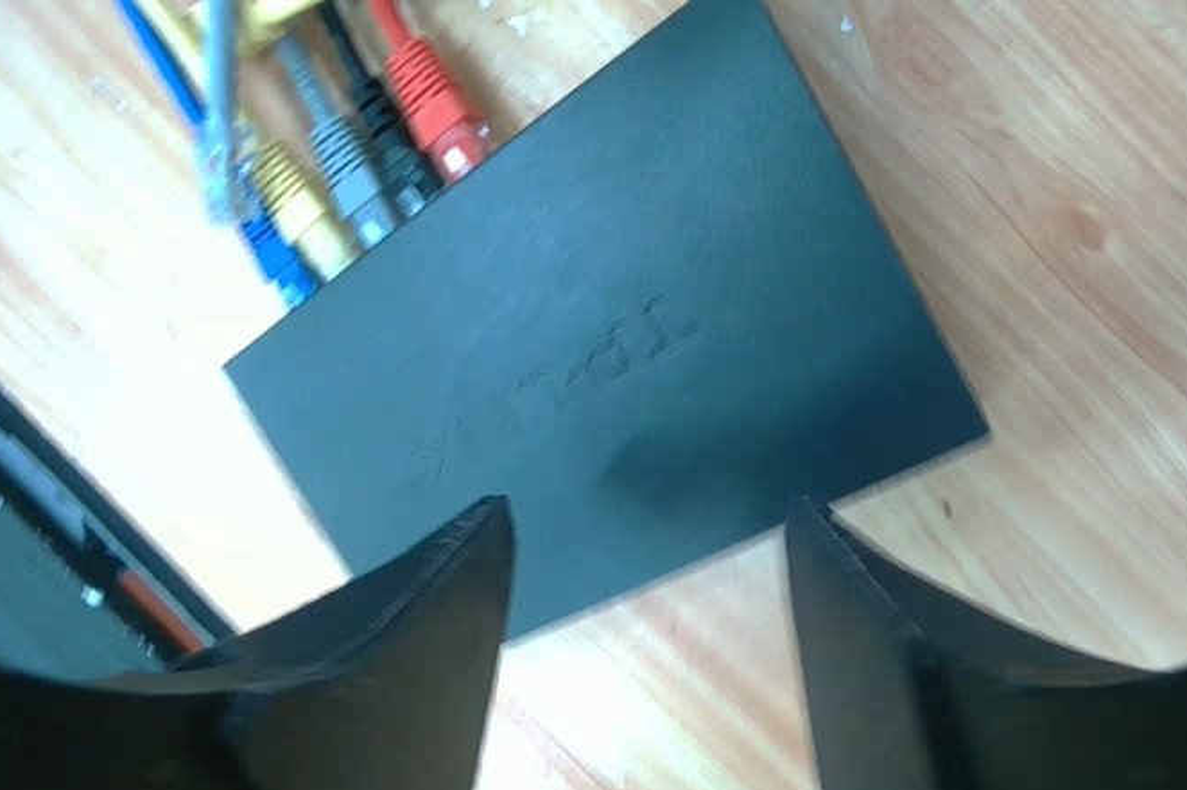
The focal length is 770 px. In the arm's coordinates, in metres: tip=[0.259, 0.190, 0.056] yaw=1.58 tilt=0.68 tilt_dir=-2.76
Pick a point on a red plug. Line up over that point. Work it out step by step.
Red plug: at (449, 129)
Spot straight below the gripper: (672, 482)
Error right in the image ≈ -0.054 m
Error up in the image ≈ 0.076 m
Image right, in the arm's axes = (cos(yaw), sin(yaw)) = (cos(1.58), sin(1.58)) = (-0.009, 1.000)
Image up, in the arm's axes = (-sin(yaw), cos(yaw)) = (-1.000, -0.009)
Move = error right × image right + error up × image up = -0.054 × (-0.009, 1.000) + 0.076 × (-1.000, -0.009) = (-0.076, -0.055) m
Target = tip + move = (0.259, 0.190) + (-0.076, -0.055) = (0.183, 0.135) m
Length of the move = √((-0.076)² + (-0.055)²) = 0.094 m
Lined up before moving (within 0.02 m)? 0.094 ≥ 0.02, so no
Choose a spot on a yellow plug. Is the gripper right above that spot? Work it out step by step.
Yellow plug: at (305, 219)
Spot straight below the gripper: (672, 482)
Error right in the image ≈ -0.094 m
Error up in the image ≈ 0.056 m
Image right, in the arm's axes = (cos(yaw), sin(yaw)) = (cos(1.58), sin(1.58)) = (-0.009, 1.000)
Image up, in the arm's axes = (-sin(yaw), cos(yaw)) = (-1.000, -0.009)
Move = error right × image right + error up × image up = -0.094 × (-0.009, 1.000) + 0.056 × (-1.000, -0.009) = (-0.055, -0.095) m
Target = tip + move = (0.259, 0.190) + (-0.055, -0.095) = (0.204, 0.095) m
Length of the move = √((-0.055)² + (-0.095)²) = 0.110 m
Lined up (within 0.02 m)? 0.110 ≥ 0.02, so no
